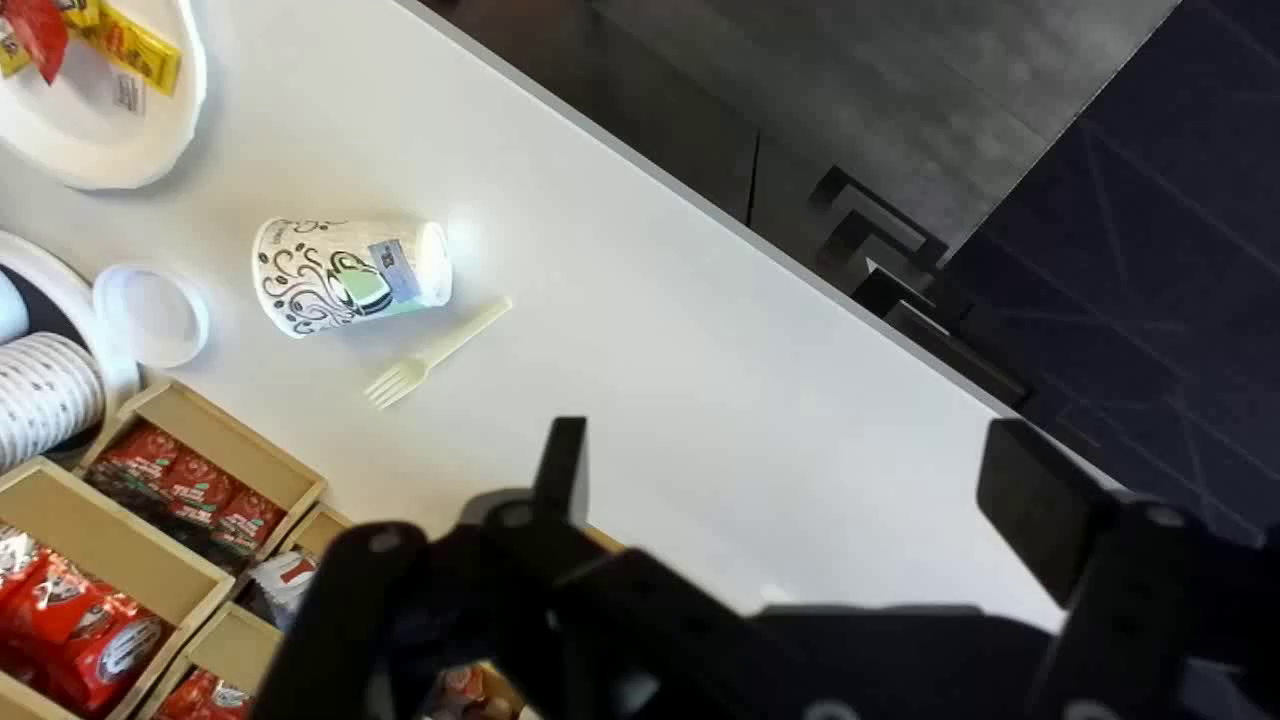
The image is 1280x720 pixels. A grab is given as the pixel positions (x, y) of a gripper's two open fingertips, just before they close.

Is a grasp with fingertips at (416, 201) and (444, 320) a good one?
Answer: No

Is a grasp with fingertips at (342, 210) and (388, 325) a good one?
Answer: Yes

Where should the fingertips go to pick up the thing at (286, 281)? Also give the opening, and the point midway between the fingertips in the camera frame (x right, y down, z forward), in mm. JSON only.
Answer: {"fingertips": [[341, 211], [375, 330]], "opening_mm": 88, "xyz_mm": [-203, -64, 524]}

